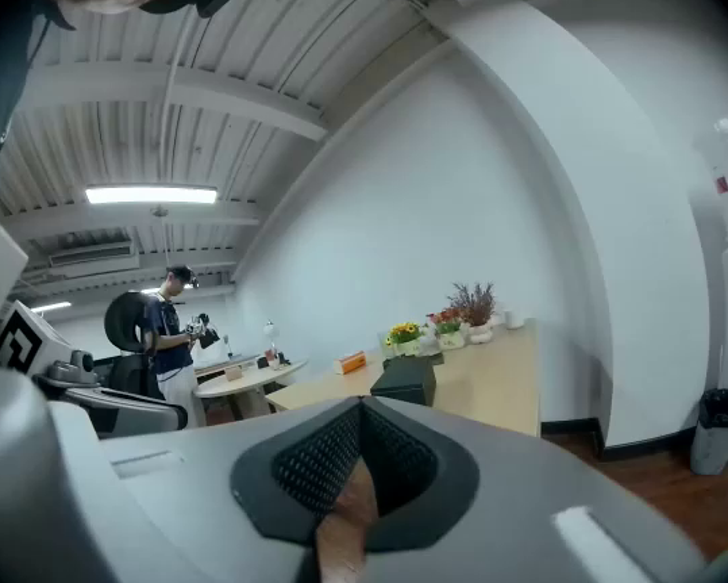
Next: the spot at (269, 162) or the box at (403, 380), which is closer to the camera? I'd say the box at (403, 380).
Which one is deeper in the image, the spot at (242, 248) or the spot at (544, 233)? The spot at (242, 248), by depth.
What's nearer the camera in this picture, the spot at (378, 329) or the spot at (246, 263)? Closer: the spot at (378, 329)
